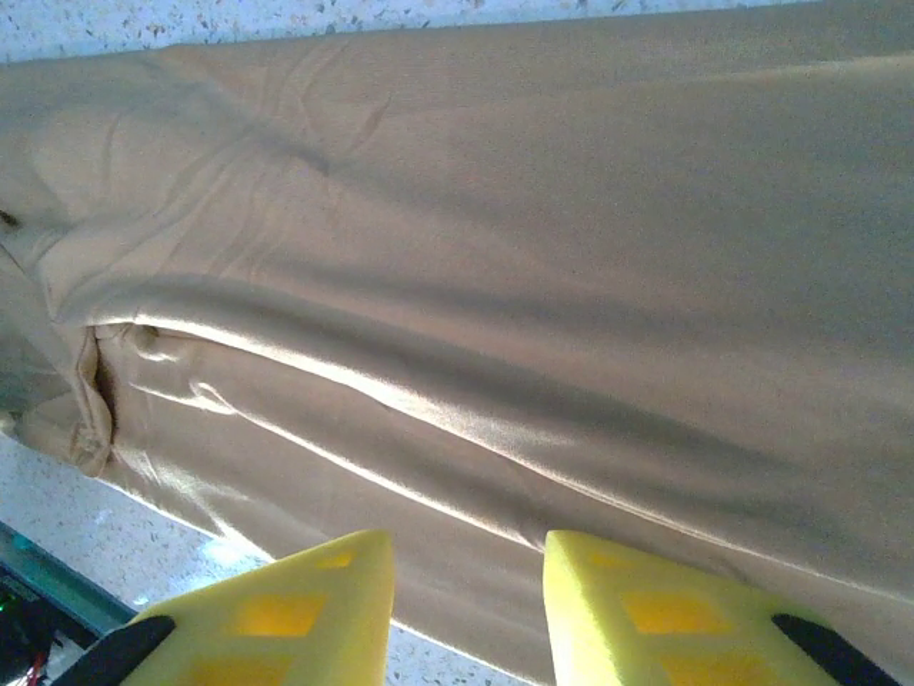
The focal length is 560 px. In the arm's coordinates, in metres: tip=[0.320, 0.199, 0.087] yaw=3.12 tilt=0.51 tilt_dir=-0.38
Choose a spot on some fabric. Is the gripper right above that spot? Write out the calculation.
Fabric: at (471, 292)
Spot straight below the gripper: (592, 402)
Offset right in the picture ≈ -0.038 m
Offset up in the picture ≈ 0.029 m
Picture right, in the arm's axes = (cos(yaw), sin(yaw)) = (cos(3.12), sin(3.12)) = (-1.000, 0.022)
Picture up, in the arm's axes = (-sin(yaw), cos(yaw)) = (-0.022, -1.000)
Move = offset right · picture right + offset up · picture up = -0.038 · (-1.000, 0.022) + 0.029 · (-0.022, -1.000) = (0.037, -0.030) m
New position = tip + move = (0.320, 0.199) + (0.037, -0.030) = (0.357, 0.169) m
Length of the move = √(0.037² + (-0.030)²) = 0.048 m
Lined up (within 0.02 m)? 0.048 ≥ 0.02, so no
